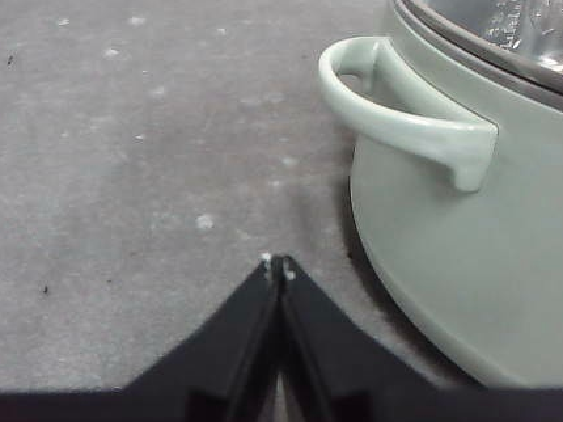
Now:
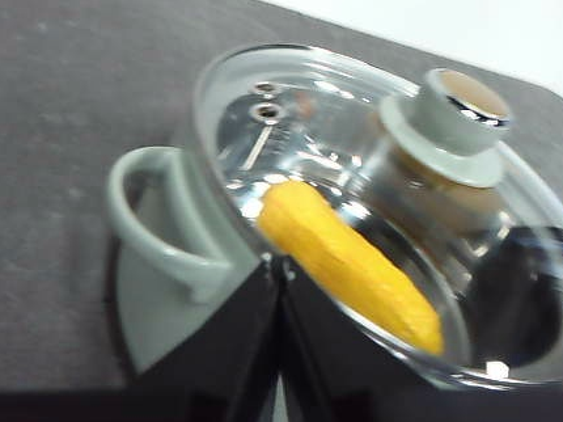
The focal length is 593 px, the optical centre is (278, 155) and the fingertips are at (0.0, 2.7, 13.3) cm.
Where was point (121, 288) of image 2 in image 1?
[362, 229]
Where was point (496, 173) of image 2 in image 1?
out of view
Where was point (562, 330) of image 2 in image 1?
out of view
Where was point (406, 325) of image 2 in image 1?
out of view
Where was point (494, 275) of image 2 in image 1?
out of view
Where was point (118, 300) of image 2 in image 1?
[363, 245]
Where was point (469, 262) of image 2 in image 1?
out of view
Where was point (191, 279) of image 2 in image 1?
[447, 154]
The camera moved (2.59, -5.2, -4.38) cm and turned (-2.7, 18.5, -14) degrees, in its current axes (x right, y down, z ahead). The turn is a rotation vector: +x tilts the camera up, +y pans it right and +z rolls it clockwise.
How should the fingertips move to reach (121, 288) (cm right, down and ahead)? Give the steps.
Match in image 1: (362, 229)
Lens distortion: small
Corrected for the turn = (362, 229) rotated by (2.7, -18.5, 14) degrees = (153, 196)
Shift in y = 196 - 288 = -92 px
Pixels from centre = 196 - 155 = 41 px
Depth = (focal length · move down - pixels from centre · move ahead) / shift = (593 · (-5.2) - 41 · (-4.38)) / (-92) = (-3083.6 - (-179.58)) / (-92) = -2904.02 / (-92) = 31.6 cm
Right of the camera = (x - centre x) · depth / focal length = (121 - 278) · 31.6 / 593 = -8.4 cm
Down from the camera = (y - centre y) · depth / focal length = (288 - 155) · 31.6 / 593 = 7.1 cm
Offset = (right, down, depth) - fingertips = (-8.4, 7.1, 31.6) - (0.0, 2.7, 13.3) = (-8.4, 4.4, 18.3) cm
Between the fingers? no
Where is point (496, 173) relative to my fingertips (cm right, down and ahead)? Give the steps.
Match in image 1: out of view, so can't triangulate
Depth by eye ≈ 27.6 cm
Right of the camera = (x - centre x) · depth / focal length = (496 - 278) · 27.6 / 593 = 10.1 cm
Down from the camera = (y - centre y) · depth / focal length = (173 - 155) · 27.6 / 593 = 0.8 cm
Offset = (right, down, depth) - fingertips = (10.1, 0.8, 27.6) - (0.0, 2.7, 13.3) = (10.1, -1.9, 14.3) cm
Between the fingers? no
